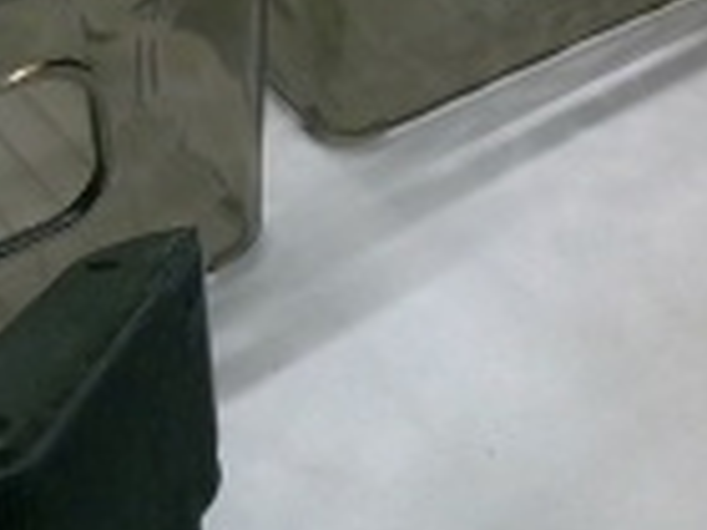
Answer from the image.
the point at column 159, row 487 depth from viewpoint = 0.090 m
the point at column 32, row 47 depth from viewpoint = 0.147 m
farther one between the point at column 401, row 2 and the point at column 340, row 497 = the point at column 401, row 2
